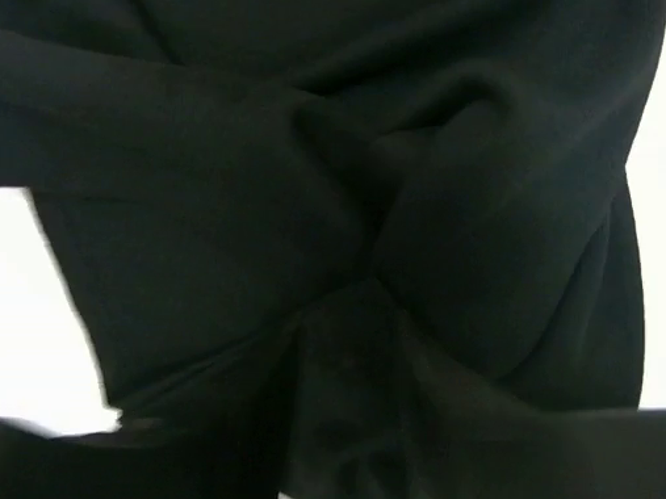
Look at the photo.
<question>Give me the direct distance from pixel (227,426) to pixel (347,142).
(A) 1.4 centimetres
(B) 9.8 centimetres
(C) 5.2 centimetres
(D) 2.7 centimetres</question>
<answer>B</answer>
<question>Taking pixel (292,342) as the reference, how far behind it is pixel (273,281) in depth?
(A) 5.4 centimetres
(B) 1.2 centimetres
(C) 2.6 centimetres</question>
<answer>A</answer>
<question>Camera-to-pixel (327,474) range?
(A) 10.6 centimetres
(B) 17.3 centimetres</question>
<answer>B</answer>
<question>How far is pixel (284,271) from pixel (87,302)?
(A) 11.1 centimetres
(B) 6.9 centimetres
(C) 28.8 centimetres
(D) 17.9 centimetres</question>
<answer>A</answer>
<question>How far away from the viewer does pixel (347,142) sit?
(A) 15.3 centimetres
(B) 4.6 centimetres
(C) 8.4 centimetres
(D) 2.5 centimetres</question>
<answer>A</answer>
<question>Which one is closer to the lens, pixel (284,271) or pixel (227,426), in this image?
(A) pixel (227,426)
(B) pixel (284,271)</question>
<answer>A</answer>
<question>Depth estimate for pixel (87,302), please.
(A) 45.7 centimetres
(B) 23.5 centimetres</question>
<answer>B</answer>
